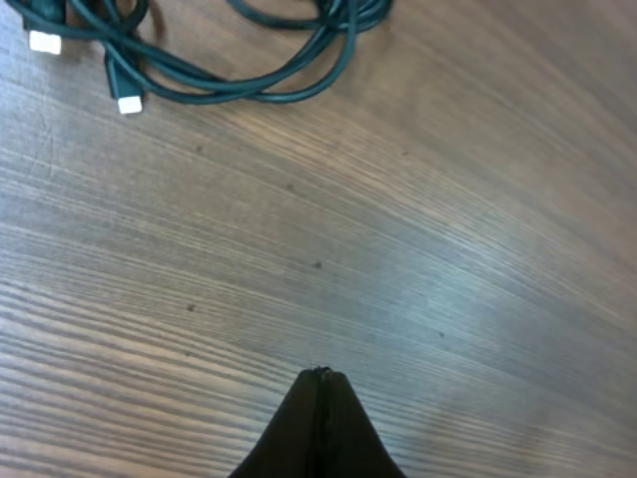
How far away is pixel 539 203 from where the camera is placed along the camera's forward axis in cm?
34.1

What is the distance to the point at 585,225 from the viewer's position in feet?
1.197

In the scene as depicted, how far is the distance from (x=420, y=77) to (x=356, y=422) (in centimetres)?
26.2

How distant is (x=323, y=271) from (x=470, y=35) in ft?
0.623

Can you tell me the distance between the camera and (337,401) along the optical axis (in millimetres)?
77

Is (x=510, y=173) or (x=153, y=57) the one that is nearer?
(x=153, y=57)

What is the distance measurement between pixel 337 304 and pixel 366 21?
0.593 feet

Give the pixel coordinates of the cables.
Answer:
(250, 88)

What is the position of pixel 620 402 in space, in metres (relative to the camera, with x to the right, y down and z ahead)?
(0.314, 0.171, 0.436)

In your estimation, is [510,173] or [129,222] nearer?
[129,222]

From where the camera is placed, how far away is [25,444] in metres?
0.243

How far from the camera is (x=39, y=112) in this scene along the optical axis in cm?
21.4

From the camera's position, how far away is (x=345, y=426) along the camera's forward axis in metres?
0.067

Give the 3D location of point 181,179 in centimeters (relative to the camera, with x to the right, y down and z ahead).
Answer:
(-7.7, -3.3, 24.3)

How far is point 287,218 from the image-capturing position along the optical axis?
26.9cm

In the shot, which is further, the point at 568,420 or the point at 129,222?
the point at 568,420

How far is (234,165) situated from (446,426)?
0.895 feet

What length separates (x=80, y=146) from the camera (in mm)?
223
